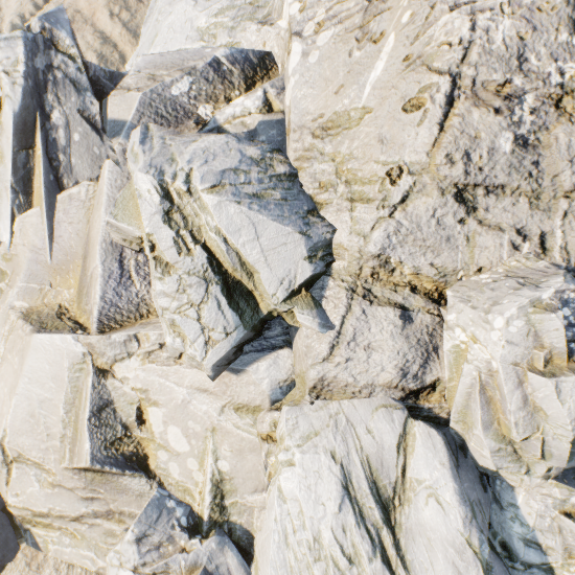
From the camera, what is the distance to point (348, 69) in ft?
26.9

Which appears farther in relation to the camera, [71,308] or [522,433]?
[71,308]

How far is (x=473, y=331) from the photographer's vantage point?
6.58 meters

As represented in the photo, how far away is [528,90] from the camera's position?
7026mm

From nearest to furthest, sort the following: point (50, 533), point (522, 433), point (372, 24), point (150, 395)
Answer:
1. point (522, 433)
2. point (372, 24)
3. point (150, 395)
4. point (50, 533)

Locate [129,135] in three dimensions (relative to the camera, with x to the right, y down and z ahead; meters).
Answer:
(-4.57, -4.34, 9.70)

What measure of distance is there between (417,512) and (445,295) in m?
4.69

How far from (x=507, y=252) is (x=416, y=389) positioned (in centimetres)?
349

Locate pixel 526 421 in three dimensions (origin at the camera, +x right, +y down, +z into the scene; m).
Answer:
(4.46, 2.53, 6.28)

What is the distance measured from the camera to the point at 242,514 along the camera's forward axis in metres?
8.74

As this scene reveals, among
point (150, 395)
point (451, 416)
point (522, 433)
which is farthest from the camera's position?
point (150, 395)

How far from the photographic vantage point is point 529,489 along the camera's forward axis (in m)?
6.97

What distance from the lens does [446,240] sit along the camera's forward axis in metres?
7.36

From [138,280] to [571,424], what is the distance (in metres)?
10.3

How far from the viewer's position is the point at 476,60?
7.09m

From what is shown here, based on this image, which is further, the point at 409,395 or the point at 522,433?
the point at 409,395

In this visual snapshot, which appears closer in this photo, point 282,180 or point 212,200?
point 212,200

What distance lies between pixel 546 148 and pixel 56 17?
13.1 metres

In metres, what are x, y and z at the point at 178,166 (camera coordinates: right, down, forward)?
(-2.62, -2.86, 8.06)

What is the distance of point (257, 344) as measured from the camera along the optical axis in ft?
28.3

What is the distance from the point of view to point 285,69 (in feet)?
30.2

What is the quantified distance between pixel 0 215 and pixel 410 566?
48.7 ft

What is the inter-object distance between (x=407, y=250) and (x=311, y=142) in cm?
359
